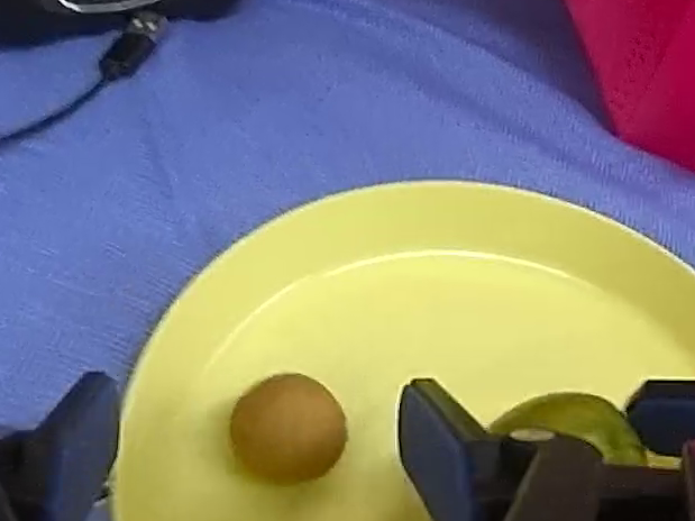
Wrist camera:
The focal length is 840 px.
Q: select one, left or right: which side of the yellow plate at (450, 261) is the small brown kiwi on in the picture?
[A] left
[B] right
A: A
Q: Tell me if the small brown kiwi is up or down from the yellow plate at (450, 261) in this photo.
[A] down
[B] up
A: A
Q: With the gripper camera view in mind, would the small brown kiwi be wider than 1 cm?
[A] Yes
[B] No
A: A
